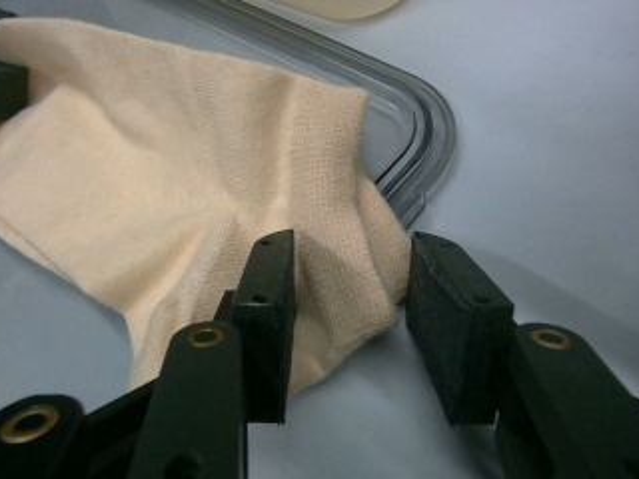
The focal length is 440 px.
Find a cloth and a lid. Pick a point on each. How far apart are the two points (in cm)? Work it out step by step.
Cloth: at (174, 152), depth ≈ 12.8 cm
Lid: at (216, 24), depth ≈ 18.9 cm
Gap in the image plane ≈ 6.8 cm
Depth gap = 18.9 - 12.8 = 6.1 cm
Total distance = √(gap in the image plane² + depth gap²) = √(6.8² + 6.1²) = 9.1 cm
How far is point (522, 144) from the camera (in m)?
0.13
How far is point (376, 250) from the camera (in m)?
0.10
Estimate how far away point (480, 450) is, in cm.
9.2
